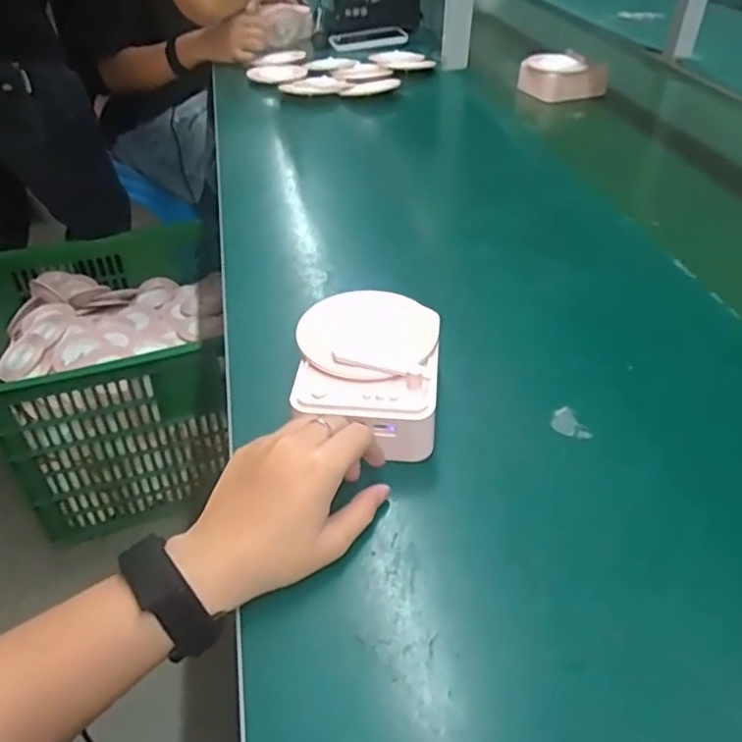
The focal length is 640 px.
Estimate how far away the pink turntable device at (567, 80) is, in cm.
106.4
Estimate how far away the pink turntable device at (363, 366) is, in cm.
46.1
